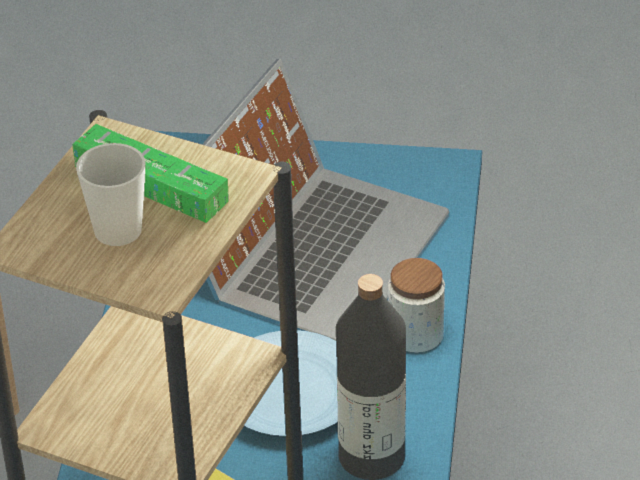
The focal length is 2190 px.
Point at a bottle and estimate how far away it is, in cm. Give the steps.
Position in the image: (371, 384)
Endpoints: (337, 377), (405, 377)
Size in the image = 405 - 337 = 68 px
Physical size ≈ 8.5 cm
Distance from the camera = focal length · physical size / size in the image = 2190 · 8.5 / 68 = 273.8 cm
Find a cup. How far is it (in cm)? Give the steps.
Position in the image: (113, 191)
Endpoints: (110, 143), (110, 245)
Size in the image = 245 - 143 = 102 px
Physical size ≈ 10.9 cm
Distance from the camera = focal length · physical size / size in the image = 2190 · 10.9 / 102 = 234.0 cm
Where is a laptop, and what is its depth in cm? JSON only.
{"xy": [325, 218], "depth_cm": 321.7}
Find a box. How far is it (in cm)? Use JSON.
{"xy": [167, 176], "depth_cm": 236.7}
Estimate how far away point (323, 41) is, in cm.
502.2
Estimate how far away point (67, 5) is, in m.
5.148
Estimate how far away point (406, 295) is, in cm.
295.2
